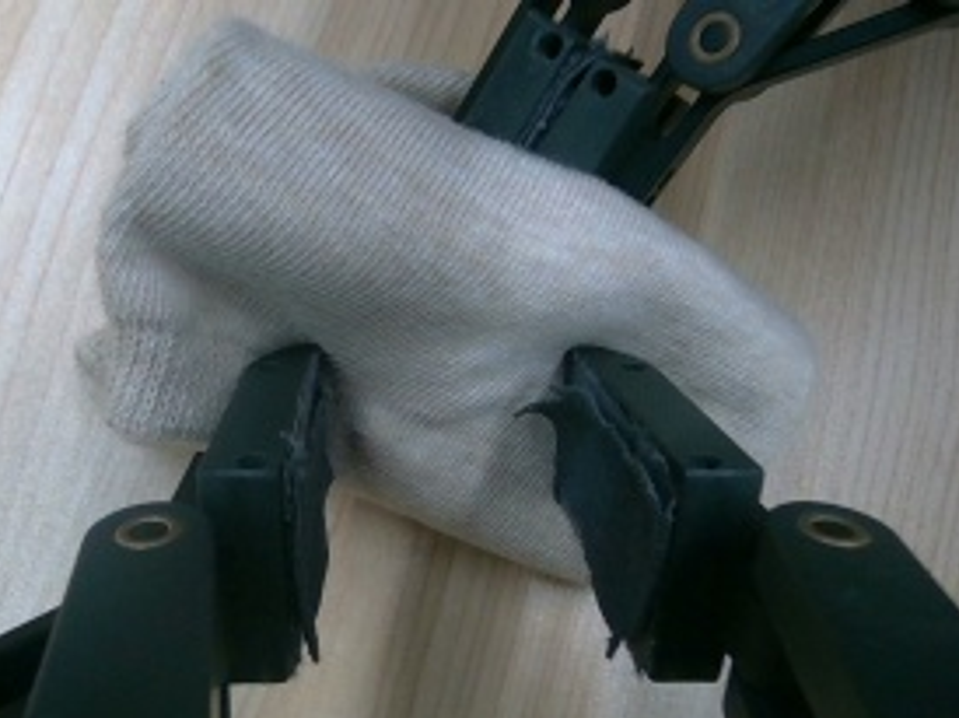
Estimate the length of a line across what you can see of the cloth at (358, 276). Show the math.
Actual size ≈ 8.3 cm
Edges: (114, 197), (796, 419)
Size in pixels = √((796 - 114)² + (419 - 197)²) = 717 px
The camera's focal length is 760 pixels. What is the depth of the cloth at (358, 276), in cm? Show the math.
Depth = focal length · actual size / size in pixels = 760 · 8.3 / 717 = 8.8 cm
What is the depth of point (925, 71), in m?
0.140
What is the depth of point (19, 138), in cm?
13.7
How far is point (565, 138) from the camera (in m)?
0.084
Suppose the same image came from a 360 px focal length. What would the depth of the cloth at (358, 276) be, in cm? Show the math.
Depth = focal length · actual size / size in pixels = 360 · 8.3 / 717 = 4.2 cm
